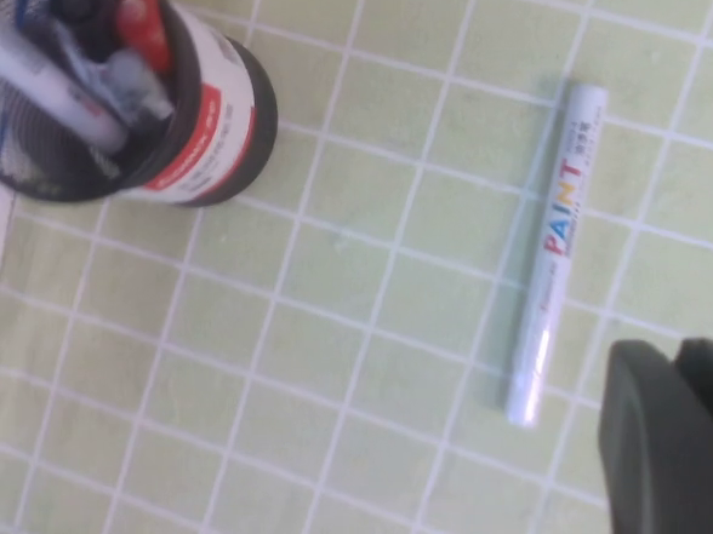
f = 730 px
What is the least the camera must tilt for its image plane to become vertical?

76 degrees

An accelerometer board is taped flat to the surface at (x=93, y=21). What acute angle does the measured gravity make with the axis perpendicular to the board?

53 degrees

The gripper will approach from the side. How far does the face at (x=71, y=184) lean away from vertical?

40 degrees

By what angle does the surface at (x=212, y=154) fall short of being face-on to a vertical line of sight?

89 degrees

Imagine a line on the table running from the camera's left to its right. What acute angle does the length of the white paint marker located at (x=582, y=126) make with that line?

79 degrees

